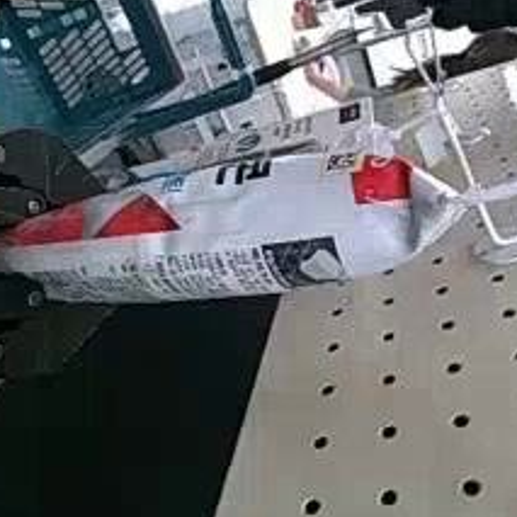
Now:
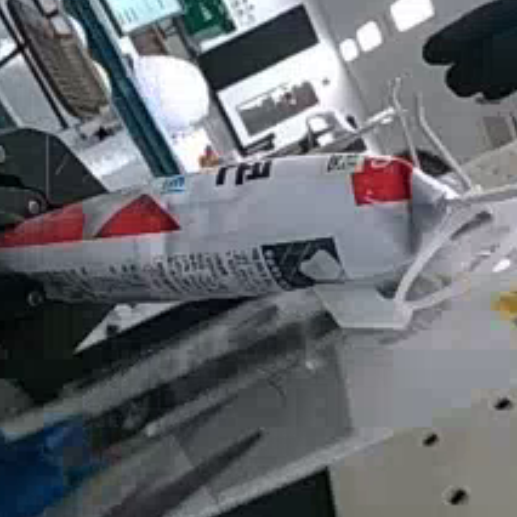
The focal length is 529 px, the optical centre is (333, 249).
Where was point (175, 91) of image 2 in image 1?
out of view
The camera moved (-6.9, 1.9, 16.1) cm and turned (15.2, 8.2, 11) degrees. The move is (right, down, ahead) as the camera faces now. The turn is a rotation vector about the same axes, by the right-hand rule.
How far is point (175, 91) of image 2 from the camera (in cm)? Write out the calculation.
Same point in image 1: out of view, so can't triangulate
Estimated depth ≈ 164.4 cm
